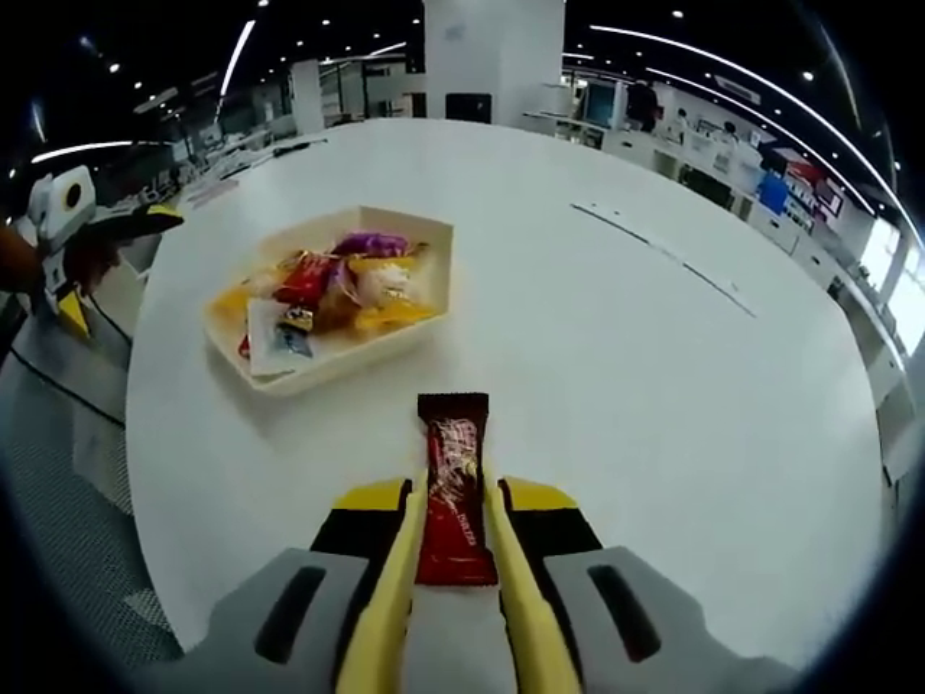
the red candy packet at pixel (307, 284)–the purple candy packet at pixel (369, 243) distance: 7.3 centimeters.
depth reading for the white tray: 15.5 centimeters.
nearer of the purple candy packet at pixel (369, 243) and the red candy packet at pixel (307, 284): The red candy packet.
